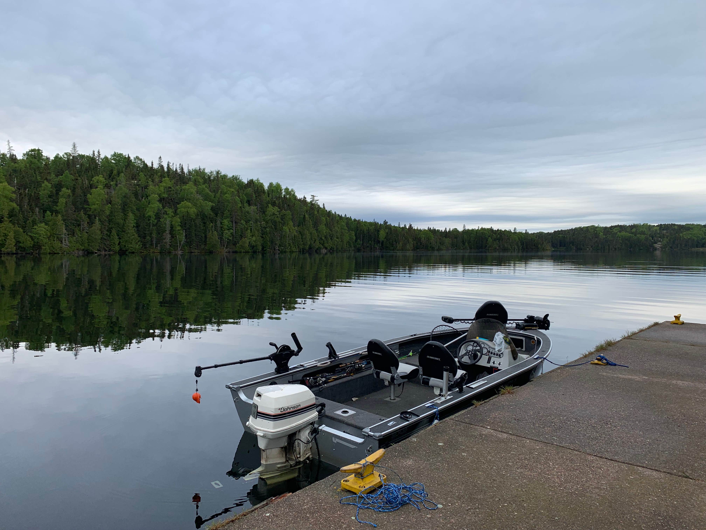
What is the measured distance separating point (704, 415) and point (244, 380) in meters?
6.60

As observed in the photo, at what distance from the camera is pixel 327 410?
6.04m

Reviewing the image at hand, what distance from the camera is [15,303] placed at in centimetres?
2039

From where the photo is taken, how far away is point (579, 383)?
7941 millimetres

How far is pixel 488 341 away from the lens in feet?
29.6

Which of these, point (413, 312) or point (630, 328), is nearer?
point (630, 328)

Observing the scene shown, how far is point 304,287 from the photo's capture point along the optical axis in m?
31.1

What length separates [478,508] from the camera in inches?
151

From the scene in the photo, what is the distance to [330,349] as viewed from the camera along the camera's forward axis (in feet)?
26.8

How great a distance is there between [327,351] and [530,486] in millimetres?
8972

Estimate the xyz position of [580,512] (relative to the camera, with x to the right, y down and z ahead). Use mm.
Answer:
(1941, 2108, 3781)

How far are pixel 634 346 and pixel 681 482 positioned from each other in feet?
25.6

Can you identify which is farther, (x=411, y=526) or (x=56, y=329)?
(x=56, y=329)

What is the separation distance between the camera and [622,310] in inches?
890

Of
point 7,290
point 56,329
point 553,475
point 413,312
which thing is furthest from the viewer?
point 7,290

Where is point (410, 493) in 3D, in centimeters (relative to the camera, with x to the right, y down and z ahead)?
(52, 208, 404)

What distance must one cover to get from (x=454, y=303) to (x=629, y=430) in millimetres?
18894

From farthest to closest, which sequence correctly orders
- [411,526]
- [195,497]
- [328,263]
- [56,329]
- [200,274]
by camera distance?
[328,263] → [200,274] → [56,329] → [195,497] → [411,526]

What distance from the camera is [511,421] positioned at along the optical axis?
5.98 meters

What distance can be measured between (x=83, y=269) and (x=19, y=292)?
2180 centimetres

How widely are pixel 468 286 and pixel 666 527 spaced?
30.7 meters

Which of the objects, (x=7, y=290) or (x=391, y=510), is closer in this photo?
(x=391, y=510)

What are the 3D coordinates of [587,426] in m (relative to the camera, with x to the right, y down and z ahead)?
(3.07, 2.11, 5.80)
